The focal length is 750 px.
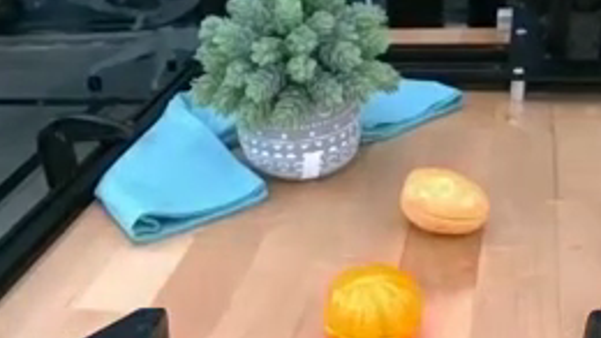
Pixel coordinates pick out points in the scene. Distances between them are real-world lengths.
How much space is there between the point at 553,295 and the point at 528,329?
0.035 m

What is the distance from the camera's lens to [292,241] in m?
0.489

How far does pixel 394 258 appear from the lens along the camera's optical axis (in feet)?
1.511

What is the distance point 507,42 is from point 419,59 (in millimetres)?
89

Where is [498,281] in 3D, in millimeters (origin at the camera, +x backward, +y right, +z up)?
(-429, 115, -65)

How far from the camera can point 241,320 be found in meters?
0.422

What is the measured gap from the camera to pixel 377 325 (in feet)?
1.213

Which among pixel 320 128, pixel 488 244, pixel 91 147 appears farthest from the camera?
pixel 91 147

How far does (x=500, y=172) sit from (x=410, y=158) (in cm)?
7.0

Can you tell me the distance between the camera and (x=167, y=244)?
50.1 centimetres

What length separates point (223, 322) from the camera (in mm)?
422

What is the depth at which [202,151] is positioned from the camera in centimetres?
58.6

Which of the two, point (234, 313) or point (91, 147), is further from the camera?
point (91, 147)

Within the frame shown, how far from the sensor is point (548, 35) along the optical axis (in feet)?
2.170

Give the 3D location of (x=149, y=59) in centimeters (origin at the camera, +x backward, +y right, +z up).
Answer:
(-330.3, -65.8, 47.3)

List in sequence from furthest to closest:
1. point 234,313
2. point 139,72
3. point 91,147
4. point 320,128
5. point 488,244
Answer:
point 139,72
point 91,147
point 320,128
point 488,244
point 234,313

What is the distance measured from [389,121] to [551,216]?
0.571ft

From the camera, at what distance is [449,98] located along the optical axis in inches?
25.16

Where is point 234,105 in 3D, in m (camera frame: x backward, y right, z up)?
(-0.516, -0.045, 0.043)

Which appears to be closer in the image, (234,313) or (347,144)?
(234,313)

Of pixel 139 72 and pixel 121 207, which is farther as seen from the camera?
pixel 139 72

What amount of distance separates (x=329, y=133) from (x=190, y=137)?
0.135 m

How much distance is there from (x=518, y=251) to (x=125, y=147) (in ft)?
1.063
